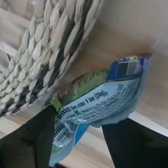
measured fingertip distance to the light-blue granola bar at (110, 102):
3.7cm.
